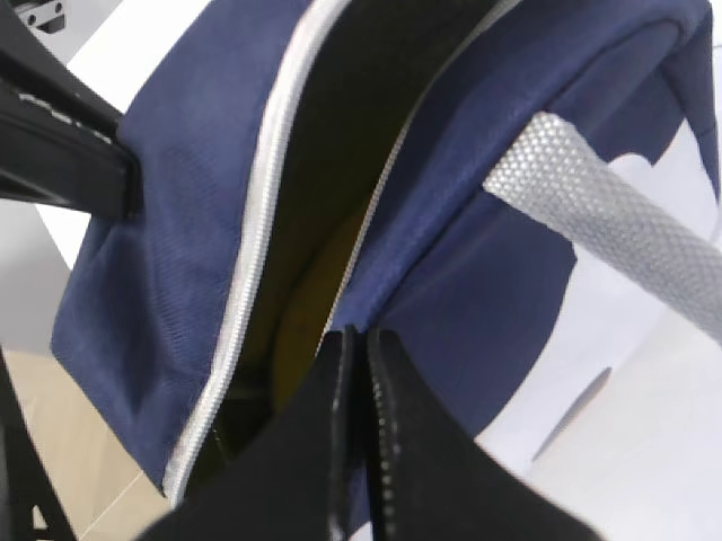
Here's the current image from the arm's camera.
**Question:** How much distance separates the camera from the spot at pixel (461,442)? (Unit: m) Use a full sentence.
**Answer:** The camera is separated from the spot at pixel (461,442) by 0.076 m.

**Question:** What's the depth to the spot at pixel (609,444)? (Unit: m) Use a full sentence.
**Answer:** The spot at pixel (609,444) lies at roughly 0.298 m from the camera.

**Question:** Camera-wise, the spot at pixel (209,500) or the spot at pixel (134,28), which is closer? Use a full sentence.
**Answer:** Checking the spot at pixel (209,500) against the spot at pixel (134,28), the one with less depth is the spot at pixel (209,500).

**Question:** Let me check the distance from the spot at pixel (461,442) to the spot at pixel (86,73). (Unit: m) Use a full sentence.
**Answer:** The distance of the spot at pixel (461,442) from the spot at pixel (86,73) is about 0.662 m.

**Question:** Give the depth of the spot at pixel (159,40) relative to the camera. (Unit: m) Use a full sentence.
**Answer:** Along the camera's viewing axis, the spot at pixel (159,40) is 0.579 m out.

